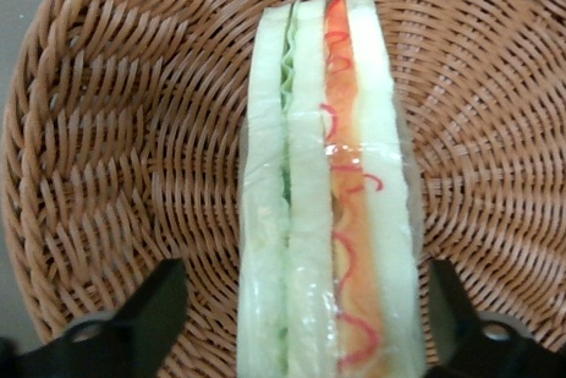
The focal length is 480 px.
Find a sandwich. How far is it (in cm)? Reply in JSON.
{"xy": [309, 286], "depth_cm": 12.4}
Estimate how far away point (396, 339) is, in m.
0.121
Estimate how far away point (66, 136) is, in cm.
18.9
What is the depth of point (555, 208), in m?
0.223
